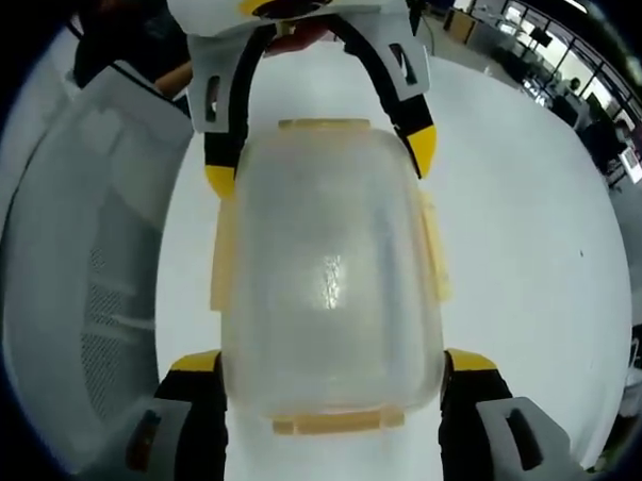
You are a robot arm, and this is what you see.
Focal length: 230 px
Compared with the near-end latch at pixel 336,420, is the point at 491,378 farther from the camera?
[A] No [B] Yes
[A]
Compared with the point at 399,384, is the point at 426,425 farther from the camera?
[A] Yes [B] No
[A]
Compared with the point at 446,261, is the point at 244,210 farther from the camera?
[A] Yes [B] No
[B]
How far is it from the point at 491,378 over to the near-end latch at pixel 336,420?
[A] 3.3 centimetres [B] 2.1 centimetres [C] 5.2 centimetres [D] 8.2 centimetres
[D]
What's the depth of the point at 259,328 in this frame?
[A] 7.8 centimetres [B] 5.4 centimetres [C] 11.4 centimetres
[C]
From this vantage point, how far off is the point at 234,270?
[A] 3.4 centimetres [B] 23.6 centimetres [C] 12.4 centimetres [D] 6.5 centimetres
[C]
